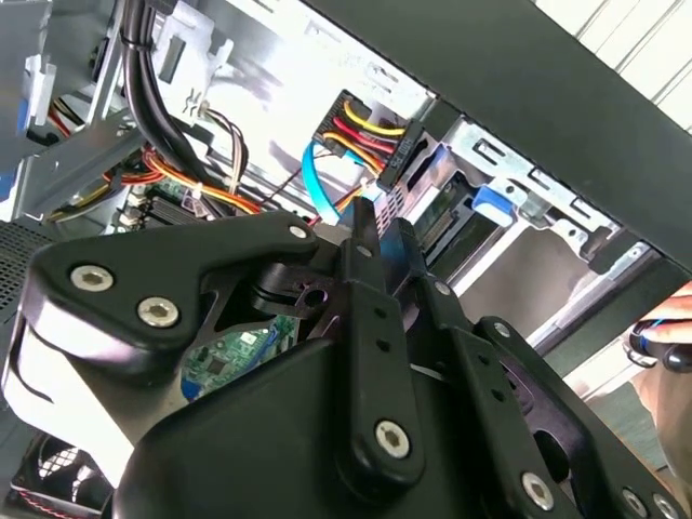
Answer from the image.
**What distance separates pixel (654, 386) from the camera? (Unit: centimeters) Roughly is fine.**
60 centimeters

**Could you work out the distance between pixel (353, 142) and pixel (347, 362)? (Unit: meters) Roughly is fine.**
0.11 meters

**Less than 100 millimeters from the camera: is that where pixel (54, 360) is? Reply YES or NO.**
YES

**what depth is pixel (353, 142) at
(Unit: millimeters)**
161 millimeters

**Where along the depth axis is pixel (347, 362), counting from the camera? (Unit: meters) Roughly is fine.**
0.08 meters

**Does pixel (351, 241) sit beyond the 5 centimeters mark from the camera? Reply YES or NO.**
YES

